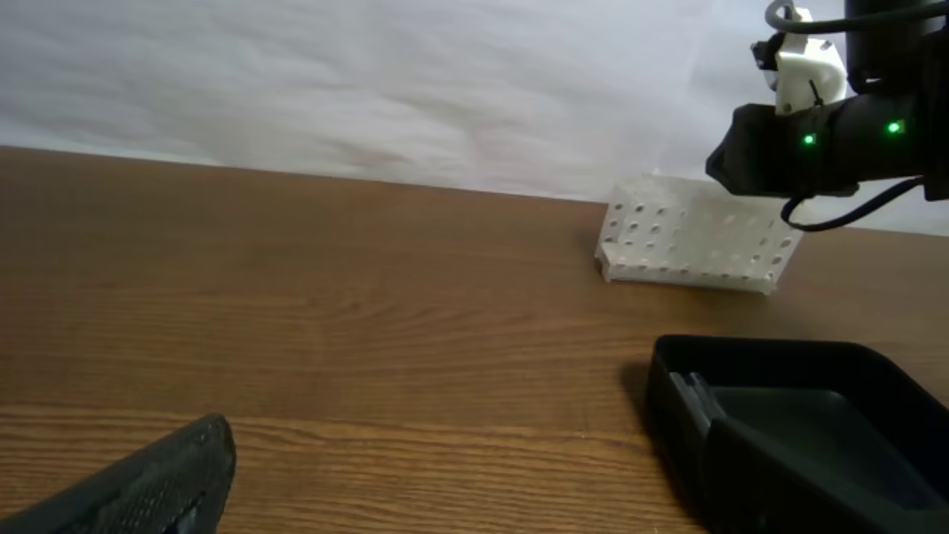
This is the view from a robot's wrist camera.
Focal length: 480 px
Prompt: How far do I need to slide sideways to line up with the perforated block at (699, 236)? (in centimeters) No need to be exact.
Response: right by 22 cm

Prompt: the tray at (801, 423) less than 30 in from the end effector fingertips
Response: yes

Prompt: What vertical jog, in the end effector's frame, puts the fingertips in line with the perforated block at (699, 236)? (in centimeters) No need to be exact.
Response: down by 10 cm

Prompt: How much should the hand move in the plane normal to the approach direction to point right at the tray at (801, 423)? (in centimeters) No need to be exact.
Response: right by 23 cm; down by 17 cm

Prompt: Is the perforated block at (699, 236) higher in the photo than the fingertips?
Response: yes

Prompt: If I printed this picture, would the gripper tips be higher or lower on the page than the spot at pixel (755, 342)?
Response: lower

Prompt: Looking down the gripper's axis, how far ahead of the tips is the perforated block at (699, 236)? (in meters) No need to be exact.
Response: 0.36 m

